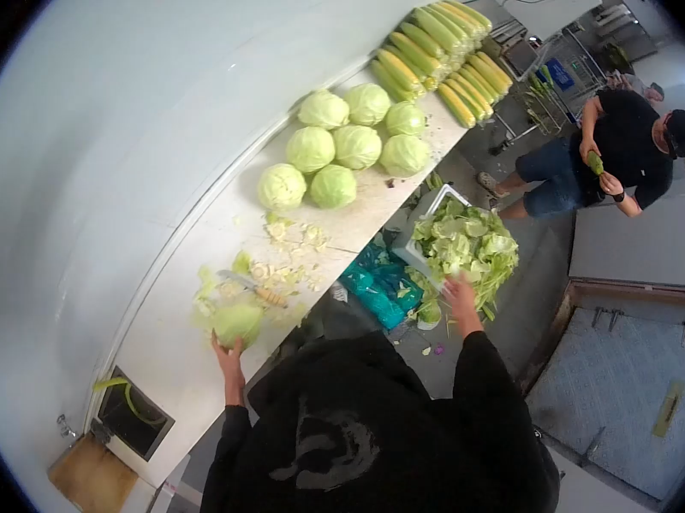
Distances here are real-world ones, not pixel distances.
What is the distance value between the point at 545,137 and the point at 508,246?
83.2 centimetres

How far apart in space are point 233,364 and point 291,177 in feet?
1.61

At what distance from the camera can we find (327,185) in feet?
2.12

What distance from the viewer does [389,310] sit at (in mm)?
1412

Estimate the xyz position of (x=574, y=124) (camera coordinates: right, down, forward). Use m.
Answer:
(1.336, -0.792, 0.926)

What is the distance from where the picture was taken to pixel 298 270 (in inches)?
28.79

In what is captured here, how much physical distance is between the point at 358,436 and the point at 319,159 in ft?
2.01

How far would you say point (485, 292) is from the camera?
1287 mm

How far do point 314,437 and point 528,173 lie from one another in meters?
1.91

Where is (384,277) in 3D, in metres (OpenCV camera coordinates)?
(0.235, 0.120, 1.465)

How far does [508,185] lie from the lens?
1629mm

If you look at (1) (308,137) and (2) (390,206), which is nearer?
(1) (308,137)

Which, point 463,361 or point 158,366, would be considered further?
point 158,366

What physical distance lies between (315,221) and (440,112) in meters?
0.60

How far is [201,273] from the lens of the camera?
682 millimetres

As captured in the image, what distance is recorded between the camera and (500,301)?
2.11 m

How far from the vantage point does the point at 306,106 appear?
64.1 cm

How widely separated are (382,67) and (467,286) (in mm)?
741

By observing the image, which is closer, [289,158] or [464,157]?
[289,158]

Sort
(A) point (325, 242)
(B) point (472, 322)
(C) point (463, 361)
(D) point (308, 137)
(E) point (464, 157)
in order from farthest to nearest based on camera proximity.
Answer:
(E) point (464, 157) > (A) point (325, 242) > (D) point (308, 137) > (B) point (472, 322) > (C) point (463, 361)

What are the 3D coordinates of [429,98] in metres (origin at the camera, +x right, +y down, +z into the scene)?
(0.308, -0.579, 0.791)

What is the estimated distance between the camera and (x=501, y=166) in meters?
1.62

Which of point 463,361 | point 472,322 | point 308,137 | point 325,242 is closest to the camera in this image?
point 463,361
